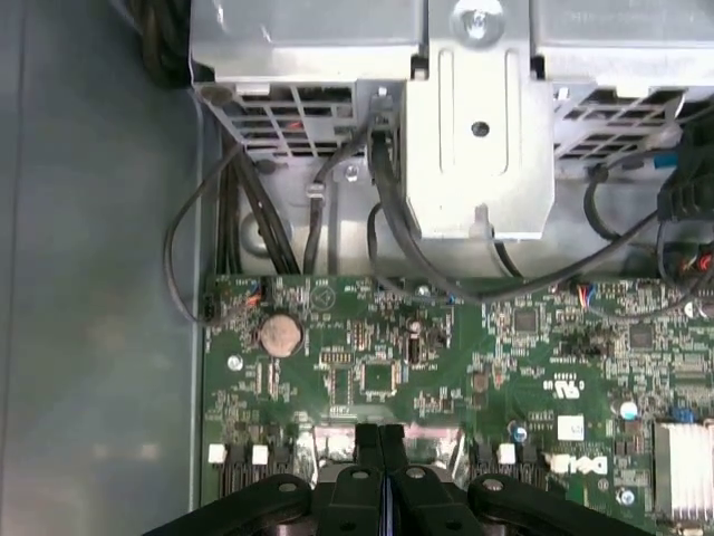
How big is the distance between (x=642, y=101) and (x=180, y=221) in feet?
0.631

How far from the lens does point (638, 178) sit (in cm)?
24.0

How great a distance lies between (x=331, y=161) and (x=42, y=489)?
0.174 meters

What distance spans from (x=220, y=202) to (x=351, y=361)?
0.363ft

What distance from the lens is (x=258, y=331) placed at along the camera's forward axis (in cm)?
21.8

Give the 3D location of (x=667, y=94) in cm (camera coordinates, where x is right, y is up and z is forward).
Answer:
(11.2, 6.4, 15.6)

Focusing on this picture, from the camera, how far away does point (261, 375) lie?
223 mm

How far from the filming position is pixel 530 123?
0.144 m

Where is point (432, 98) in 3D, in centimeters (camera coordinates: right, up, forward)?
(2.6, 5.7, 14.5)

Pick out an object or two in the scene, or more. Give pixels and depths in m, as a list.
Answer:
- metal drive cage (480, 134): 0.145 m

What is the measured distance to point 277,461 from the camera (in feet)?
0.683

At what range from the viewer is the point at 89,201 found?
13.1 cm

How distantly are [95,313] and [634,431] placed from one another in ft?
0.789

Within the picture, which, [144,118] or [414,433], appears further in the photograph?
[414,433]

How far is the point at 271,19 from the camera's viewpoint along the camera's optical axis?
14.8 centimetres

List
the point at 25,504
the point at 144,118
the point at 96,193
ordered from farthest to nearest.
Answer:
the point at 144,118, the point at 96,193, the point at 25,504

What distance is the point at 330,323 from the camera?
224mm

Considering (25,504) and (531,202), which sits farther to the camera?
(531,202)
